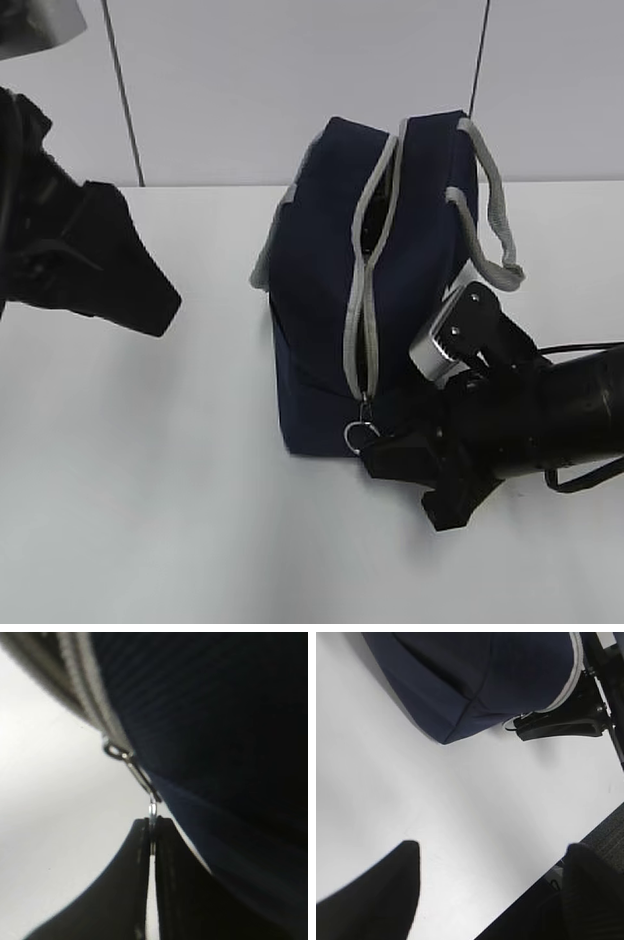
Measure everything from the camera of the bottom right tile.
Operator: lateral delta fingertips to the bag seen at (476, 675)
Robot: 1 cm left
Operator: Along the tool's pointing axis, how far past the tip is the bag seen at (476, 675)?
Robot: 13 cm
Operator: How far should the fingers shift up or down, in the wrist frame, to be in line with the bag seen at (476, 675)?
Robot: 6 cm up
